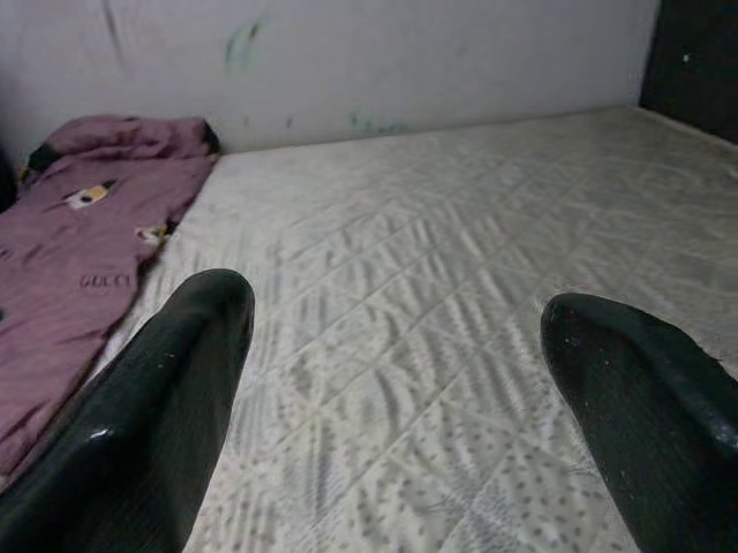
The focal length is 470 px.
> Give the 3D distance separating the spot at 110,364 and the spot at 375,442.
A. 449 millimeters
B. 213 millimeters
A
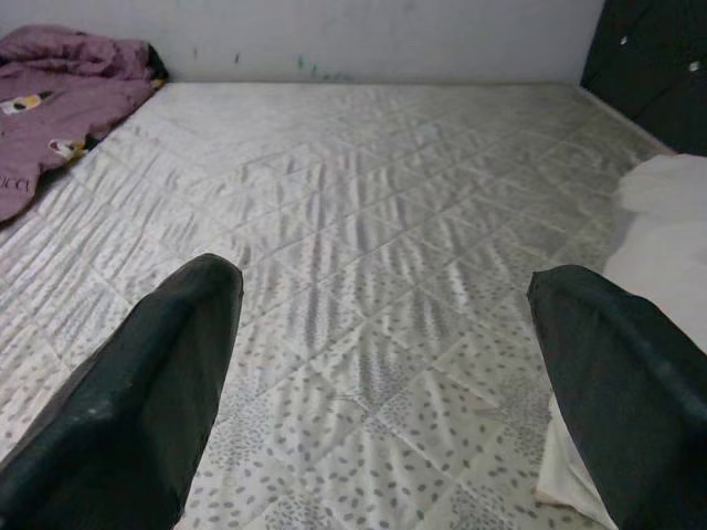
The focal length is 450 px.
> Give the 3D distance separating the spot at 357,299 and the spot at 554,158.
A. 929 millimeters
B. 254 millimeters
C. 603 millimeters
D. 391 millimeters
C
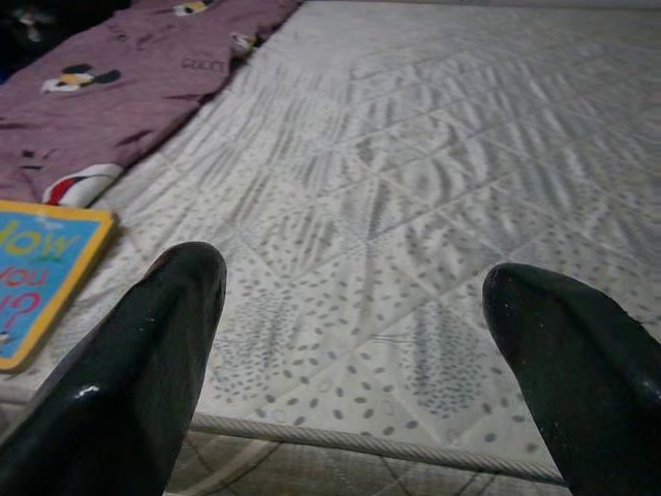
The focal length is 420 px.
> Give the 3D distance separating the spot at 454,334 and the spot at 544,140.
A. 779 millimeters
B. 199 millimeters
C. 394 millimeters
C
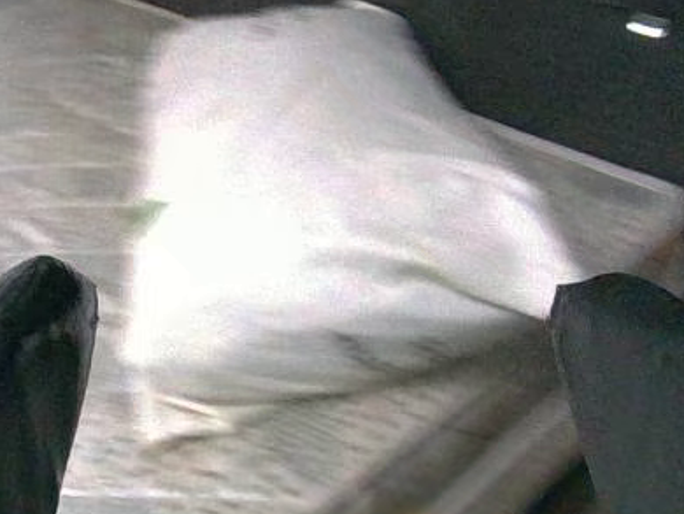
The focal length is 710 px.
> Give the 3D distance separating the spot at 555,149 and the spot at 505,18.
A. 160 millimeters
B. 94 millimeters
A
